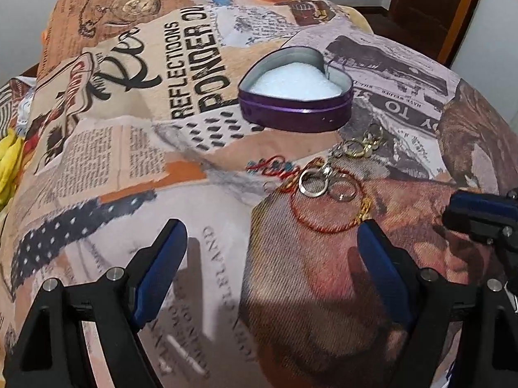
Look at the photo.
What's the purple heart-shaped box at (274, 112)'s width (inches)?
3.9

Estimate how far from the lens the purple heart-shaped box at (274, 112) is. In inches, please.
8.2

